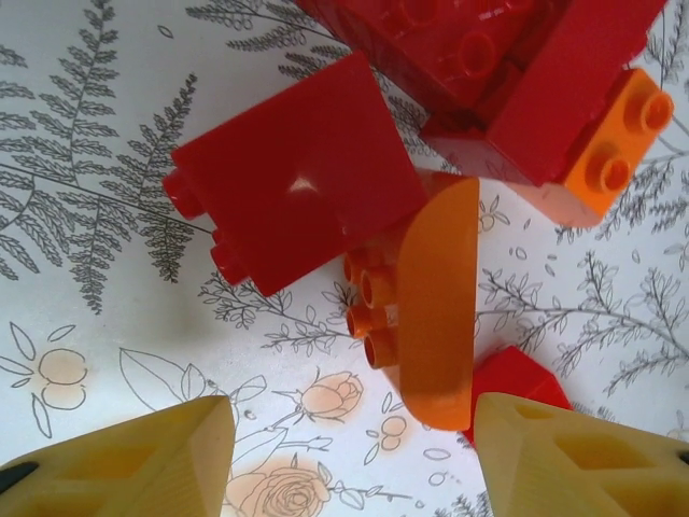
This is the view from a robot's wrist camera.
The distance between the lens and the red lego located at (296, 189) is 7.7 cm.
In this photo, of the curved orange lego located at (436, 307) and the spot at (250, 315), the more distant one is the spot at (250, 315).
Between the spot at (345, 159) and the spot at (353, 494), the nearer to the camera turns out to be the spot at (345, 159).
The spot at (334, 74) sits 7.4 cm from the camera.
